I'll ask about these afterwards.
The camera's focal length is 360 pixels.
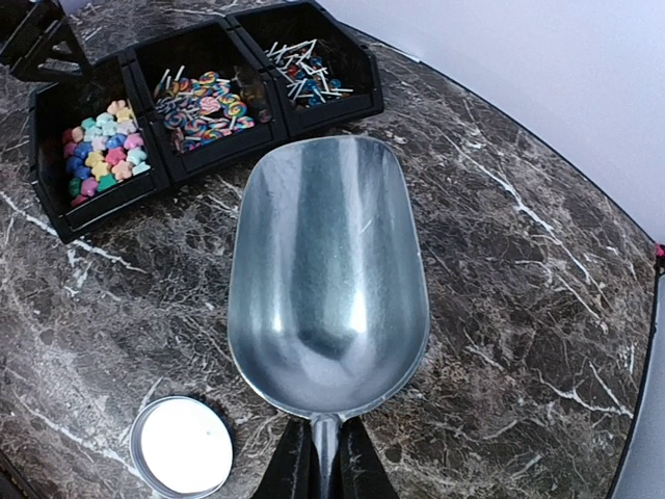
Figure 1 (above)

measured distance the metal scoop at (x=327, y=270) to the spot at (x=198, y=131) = 302 millimeters
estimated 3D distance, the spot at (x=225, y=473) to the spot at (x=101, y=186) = 291 millimeters
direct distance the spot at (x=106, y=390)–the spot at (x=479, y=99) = 576 millimeters
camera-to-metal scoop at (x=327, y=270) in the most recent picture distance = 117 millimeters
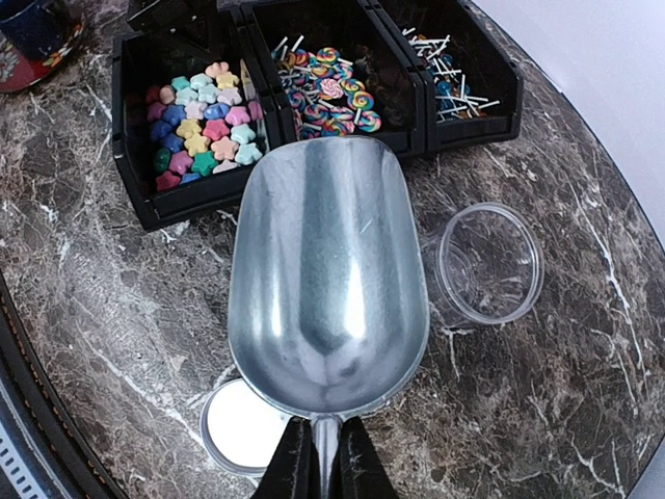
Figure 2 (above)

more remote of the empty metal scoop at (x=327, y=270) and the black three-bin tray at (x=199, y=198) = the black three-bin tray
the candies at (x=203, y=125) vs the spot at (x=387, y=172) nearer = the spot at (x=387, y=172)
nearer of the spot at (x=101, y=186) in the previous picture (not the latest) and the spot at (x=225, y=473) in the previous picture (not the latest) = the spot at (x=225, y=473) in the previous picture (not the latest)
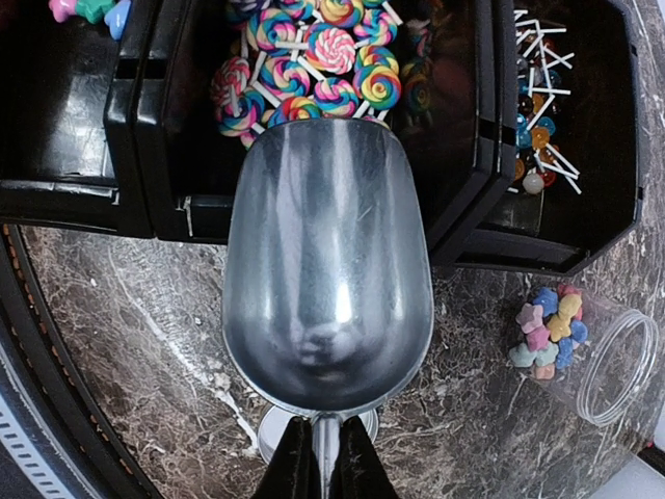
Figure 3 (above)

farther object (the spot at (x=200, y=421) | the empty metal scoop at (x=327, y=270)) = the spot at (x=200, y=421)
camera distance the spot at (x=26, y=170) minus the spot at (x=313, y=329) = 61 millimeters
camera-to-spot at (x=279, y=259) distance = 93 millimeters
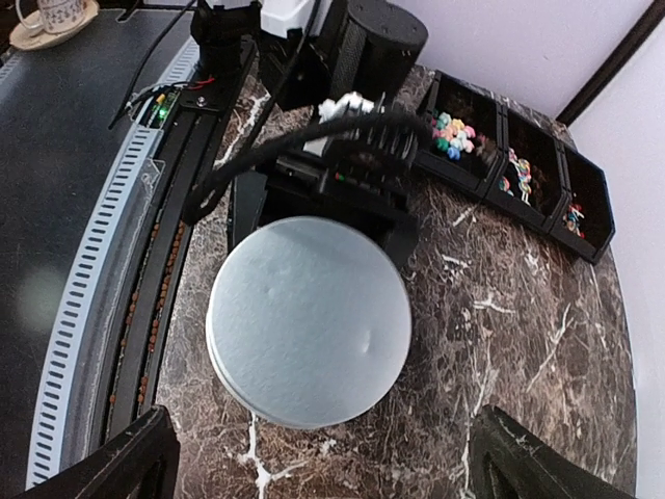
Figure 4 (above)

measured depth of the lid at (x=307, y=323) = 140 millimeters
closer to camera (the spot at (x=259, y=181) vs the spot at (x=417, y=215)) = the spot at (x=259, y=181)
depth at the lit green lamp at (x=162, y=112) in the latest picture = 437 millimeters
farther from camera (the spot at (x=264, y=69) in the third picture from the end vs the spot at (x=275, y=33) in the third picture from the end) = the spot at (x=275, y=33) in the third picture from the end
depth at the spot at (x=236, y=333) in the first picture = 98 millimeters
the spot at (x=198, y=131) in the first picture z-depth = 353 millimeters
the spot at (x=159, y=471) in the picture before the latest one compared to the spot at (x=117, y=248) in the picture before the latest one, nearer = the spot at (x=117, y=248) in the picture before the latest one
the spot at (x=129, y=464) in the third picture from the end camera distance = 243 millimeters
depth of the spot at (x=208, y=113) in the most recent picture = 451 millimeters
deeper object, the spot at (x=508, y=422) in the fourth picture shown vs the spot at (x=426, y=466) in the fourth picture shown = the spot at (x=426, y=466) in the fourth picture shown
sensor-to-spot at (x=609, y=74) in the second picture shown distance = 333 millimeters
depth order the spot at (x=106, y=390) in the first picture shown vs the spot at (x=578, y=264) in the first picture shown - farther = the spot at (x=578, y=264) in the first picture shown
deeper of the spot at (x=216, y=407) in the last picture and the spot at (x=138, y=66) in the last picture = the spot at (x=138, y=66) in the last picture
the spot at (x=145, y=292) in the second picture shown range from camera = 280 millimeters
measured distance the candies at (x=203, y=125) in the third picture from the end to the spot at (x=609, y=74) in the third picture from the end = 517 millimeters
